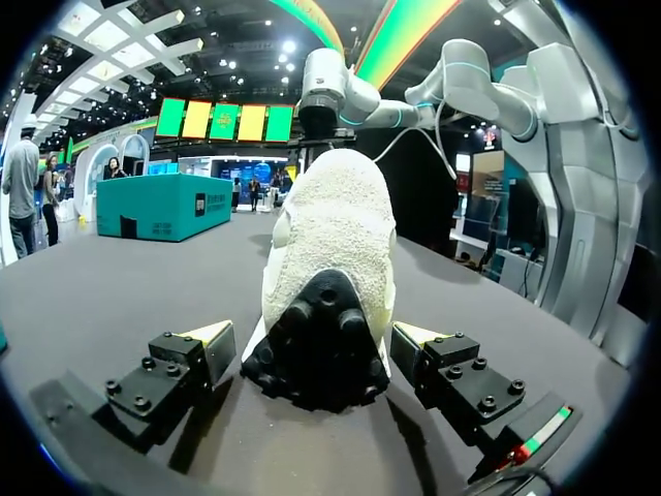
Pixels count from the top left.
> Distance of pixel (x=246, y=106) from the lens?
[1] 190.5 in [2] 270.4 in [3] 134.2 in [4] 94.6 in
1
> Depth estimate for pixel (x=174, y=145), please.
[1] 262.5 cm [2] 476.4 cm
2
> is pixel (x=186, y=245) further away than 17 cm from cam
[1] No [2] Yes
2
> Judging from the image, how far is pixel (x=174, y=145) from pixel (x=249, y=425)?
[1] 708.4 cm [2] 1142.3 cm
1
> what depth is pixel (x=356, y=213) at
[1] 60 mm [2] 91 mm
2
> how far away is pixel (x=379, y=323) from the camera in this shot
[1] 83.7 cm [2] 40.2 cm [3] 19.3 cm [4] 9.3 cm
4
